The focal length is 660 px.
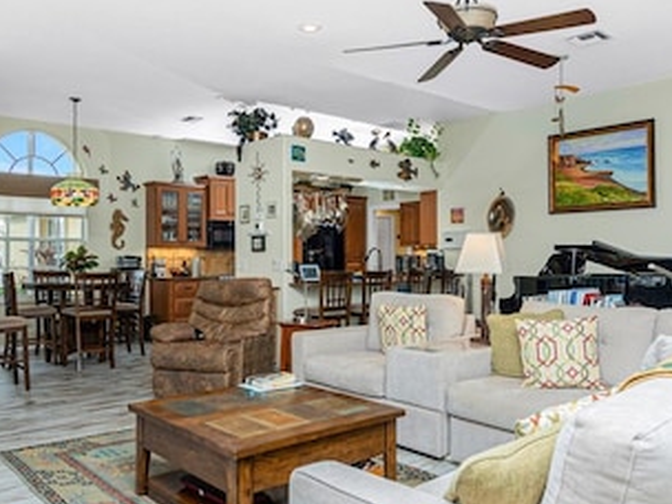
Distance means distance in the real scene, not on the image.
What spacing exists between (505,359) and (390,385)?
66 cm

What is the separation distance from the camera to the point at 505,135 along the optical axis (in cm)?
748

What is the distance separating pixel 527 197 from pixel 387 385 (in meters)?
4.10

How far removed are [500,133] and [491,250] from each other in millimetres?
3379

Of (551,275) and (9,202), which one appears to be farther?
(9,202)

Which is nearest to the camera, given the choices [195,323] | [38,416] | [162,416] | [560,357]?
[162,416]

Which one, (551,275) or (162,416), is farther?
(551,275)

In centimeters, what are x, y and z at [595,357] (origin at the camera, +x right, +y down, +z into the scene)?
(133, 54, 340)

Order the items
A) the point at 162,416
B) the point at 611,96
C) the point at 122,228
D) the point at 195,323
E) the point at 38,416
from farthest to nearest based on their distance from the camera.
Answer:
the point at 122,228
the point at 611,96
the point at 195,323
the point at 38,416
the point at 162,416

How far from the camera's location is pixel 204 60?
5.64 m

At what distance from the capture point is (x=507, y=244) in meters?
7.40

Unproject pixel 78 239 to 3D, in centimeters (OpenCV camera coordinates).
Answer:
(-324, -14, 830)

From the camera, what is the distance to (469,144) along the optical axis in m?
7.83

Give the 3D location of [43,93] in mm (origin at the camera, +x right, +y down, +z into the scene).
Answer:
(-3002, -1612, 6802)

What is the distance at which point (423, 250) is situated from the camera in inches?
331

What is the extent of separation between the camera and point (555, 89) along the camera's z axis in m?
6.16

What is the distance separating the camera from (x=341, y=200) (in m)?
8.42

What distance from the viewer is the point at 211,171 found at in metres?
9.68

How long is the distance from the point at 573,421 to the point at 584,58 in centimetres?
509

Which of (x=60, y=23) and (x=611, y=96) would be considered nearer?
(x=60, y=23)

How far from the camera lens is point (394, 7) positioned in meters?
4.45

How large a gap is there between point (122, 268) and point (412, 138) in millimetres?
3940

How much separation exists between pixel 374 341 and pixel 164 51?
2.91 metres
